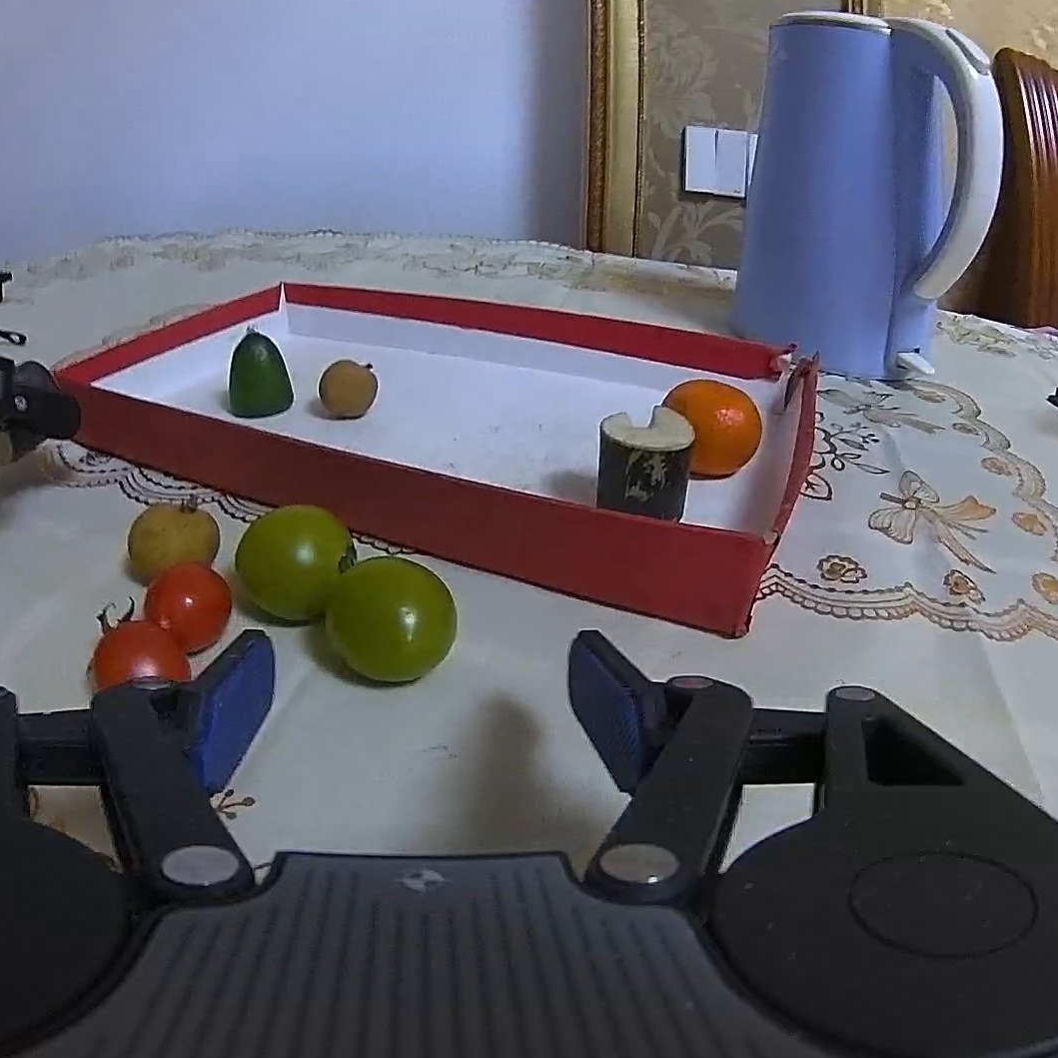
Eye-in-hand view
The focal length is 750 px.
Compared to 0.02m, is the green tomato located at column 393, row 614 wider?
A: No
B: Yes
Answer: B
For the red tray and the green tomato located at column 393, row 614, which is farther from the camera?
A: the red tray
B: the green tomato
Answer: A
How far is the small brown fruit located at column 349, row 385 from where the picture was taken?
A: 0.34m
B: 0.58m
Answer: A
